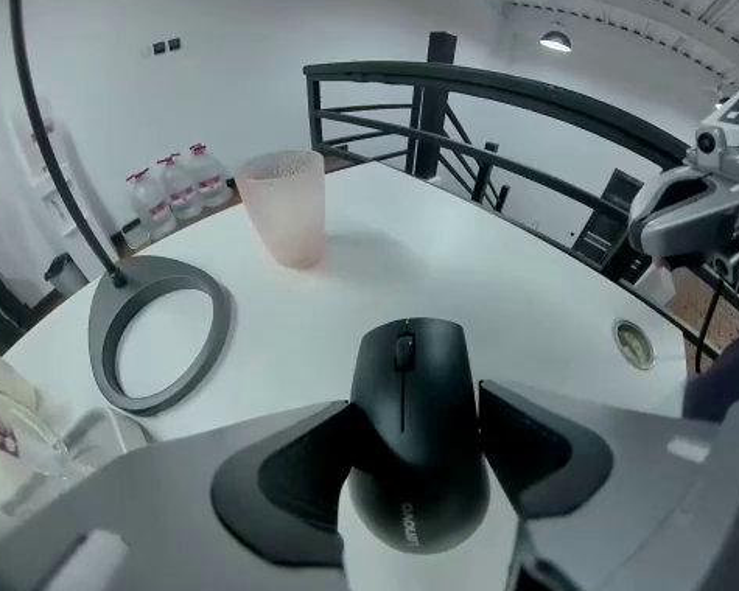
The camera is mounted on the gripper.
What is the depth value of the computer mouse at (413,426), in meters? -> About 0.096 meters.
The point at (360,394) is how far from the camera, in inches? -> About 4.4 inches.
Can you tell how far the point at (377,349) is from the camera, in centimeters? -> About 11.8 centimeters.
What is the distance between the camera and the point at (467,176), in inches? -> About 114.6 inches.
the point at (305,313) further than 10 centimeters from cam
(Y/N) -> Y.
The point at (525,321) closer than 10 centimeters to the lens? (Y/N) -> N.
